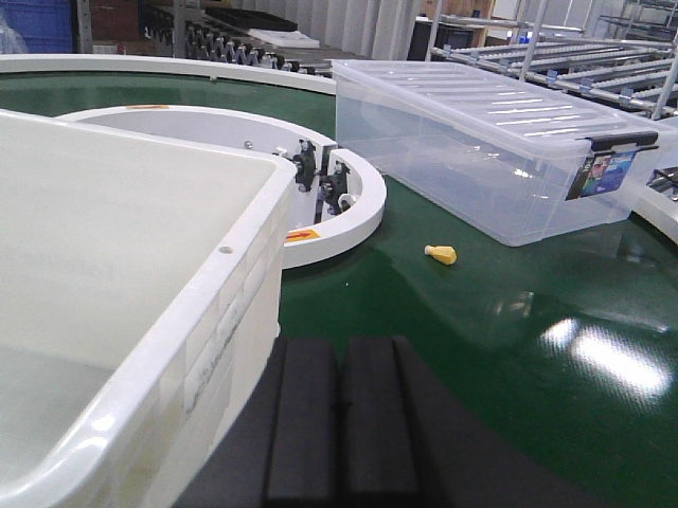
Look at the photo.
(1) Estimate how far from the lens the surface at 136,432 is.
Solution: 6.7 inches
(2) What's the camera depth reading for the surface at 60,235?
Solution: 15.7 inches
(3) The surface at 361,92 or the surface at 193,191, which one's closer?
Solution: the surface at 193,191
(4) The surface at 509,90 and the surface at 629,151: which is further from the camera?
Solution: the surface at 509,90
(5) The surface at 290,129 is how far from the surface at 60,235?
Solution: 29.3 inches
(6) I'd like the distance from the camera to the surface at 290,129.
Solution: 43.3 inches
